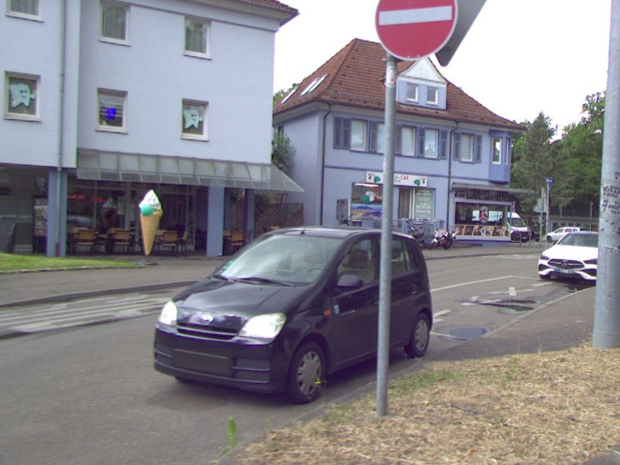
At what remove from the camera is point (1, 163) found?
20.6 metres

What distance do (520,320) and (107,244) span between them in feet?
57.8

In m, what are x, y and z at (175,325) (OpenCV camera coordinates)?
(-1.15, 0.78, 5.55)

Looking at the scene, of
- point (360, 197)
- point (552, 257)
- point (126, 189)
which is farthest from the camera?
point (360, 197)

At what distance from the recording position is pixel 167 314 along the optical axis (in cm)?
573

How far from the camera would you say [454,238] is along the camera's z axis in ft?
113

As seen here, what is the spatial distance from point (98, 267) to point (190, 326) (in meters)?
11.7

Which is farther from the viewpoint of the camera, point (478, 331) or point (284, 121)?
point (284, 121)

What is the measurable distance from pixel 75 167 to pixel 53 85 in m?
2.53

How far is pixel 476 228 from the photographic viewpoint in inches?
1449

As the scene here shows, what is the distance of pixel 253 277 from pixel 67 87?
16.8 metres

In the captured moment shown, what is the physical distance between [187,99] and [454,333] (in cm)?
1646

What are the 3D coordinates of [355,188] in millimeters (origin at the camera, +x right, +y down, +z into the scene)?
(2797, -2588, 37891)

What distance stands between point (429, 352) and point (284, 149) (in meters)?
14.1

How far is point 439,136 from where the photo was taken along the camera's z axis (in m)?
35.8

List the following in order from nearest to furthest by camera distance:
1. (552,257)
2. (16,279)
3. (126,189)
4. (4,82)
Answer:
(16,279) → (552,257) → (4,82) → (126,189)

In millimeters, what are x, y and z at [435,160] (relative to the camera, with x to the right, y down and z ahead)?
(7307, -4053, 35661)

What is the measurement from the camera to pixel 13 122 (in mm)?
19788

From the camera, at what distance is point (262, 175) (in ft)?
77.9

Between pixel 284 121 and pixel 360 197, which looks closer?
pixel 360 197

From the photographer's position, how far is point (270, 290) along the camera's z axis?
539 centimetres

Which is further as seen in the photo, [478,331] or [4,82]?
[4,82]

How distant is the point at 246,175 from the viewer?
23476mm
